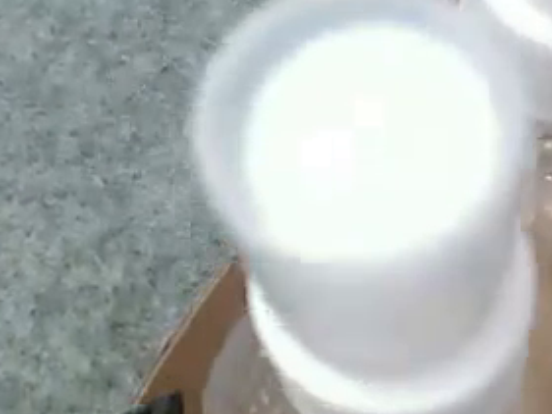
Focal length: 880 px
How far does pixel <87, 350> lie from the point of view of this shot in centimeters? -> 25.4 cm
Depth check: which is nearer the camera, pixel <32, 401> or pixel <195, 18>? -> Pixel <32, 401>
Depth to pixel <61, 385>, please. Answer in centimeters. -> 24.8 cm
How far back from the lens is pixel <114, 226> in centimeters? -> 27.5 cm
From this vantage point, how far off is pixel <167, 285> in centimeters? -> 26.4 cm
